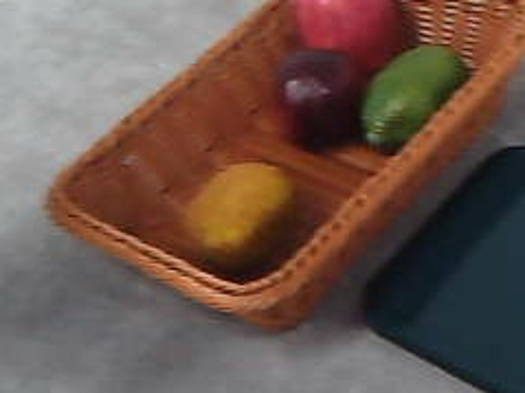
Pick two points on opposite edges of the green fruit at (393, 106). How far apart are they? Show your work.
Actual span ≈ 7.6 cm
Edge pixels: (362, 138), (451, 50)
Span in the image = √((451 - 362)² + (138 - 50)²) = 125 px
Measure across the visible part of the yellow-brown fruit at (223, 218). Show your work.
Actual span ≈ 6.0 cm
Edge pixels: (185, 218), (293, 218)
Span in the image = 293 - 185 = 108 px
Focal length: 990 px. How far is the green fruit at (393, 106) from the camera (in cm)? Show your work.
Depth = focal length · actual span / span in the image = 990 · 7.6 / 125 = 60.2 cm
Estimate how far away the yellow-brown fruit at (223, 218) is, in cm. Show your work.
Depth = focal length · actual span / span in the image = 990 · 6.0 / 108 = 55.0 cm
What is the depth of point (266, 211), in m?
0.549
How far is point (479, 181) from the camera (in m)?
0.599
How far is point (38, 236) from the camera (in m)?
0.651
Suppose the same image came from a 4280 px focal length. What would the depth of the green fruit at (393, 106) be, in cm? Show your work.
Depth = focal length · actual span / span in the image = 4280 · 7.6 / 125 = 260.2 cm
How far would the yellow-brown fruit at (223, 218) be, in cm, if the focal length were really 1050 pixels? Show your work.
Depth = focal length · actual span / span in the image = 1050 · 6.0 / 108 = 58.3 cm
